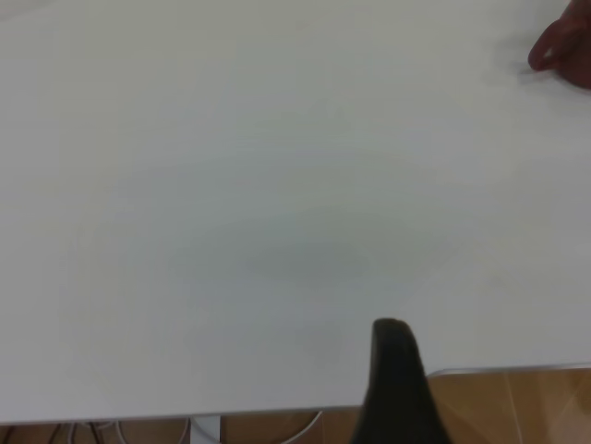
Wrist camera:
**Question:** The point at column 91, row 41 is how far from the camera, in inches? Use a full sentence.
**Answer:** From the lens, the point at column 91, row 41 is about 23.4 in away.

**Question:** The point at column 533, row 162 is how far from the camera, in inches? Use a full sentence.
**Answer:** From the lens, the point at column 533, row 162 is about 20.4 in away.

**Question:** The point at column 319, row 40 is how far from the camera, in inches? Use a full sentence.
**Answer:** From the lens, the point at column 319, row 40 is about 23.2 in away.

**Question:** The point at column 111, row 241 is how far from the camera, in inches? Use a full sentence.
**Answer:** From the lens, the point at column 111, row 241 is about 19.3 in away.

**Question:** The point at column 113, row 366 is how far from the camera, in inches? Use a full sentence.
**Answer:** From the lens, the point at column 113, row 366 is about 17.4 in away.

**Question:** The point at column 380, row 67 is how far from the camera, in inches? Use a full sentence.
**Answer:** From the lens, the point at column 380, row 67 is about 22.5 in away.

